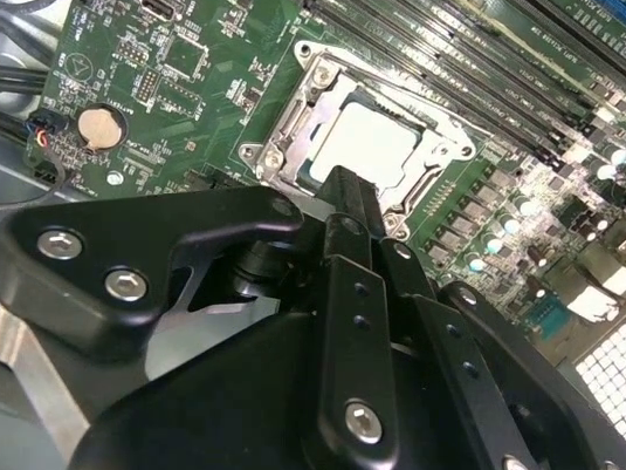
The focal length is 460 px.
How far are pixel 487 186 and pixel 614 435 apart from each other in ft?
0.548

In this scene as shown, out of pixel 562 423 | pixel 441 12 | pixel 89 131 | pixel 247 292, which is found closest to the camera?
pixel 562 423

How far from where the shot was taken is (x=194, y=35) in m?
0.205

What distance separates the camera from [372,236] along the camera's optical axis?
0.131 meters

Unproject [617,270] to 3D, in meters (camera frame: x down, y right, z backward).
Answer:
(0.018, 0.160, -0.242)

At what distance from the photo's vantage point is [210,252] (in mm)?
94

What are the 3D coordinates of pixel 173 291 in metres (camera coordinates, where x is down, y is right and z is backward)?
(0.011, -0.028, -0.093)

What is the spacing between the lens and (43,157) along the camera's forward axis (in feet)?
0.761

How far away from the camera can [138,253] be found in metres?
0.077

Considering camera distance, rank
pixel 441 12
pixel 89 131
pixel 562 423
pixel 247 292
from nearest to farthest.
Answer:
pixel 562 423
pixel 247 292
pixel 441 12
pixel 89 131

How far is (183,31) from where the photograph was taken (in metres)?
0.204

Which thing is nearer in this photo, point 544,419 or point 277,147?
point 544,419

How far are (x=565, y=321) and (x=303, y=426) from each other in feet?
0.861

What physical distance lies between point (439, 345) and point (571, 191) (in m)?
0.204

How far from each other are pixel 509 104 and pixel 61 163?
217 millimetres

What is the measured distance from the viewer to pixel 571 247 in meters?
0.266

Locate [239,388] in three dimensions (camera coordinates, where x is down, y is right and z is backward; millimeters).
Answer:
(22, -11, -68)

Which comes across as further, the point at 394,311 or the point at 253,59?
the point at 253,59

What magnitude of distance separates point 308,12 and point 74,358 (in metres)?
0.179

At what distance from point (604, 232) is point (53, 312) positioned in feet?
0.921

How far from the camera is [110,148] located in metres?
0.226

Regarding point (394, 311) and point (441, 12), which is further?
point (441, 12)

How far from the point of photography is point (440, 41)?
8.07 inches
